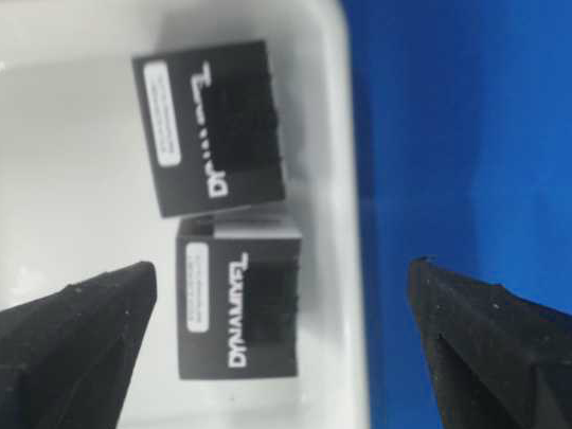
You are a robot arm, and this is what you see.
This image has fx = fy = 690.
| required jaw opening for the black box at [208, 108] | 1.9 inches |
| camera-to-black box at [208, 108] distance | 9.6 inches |
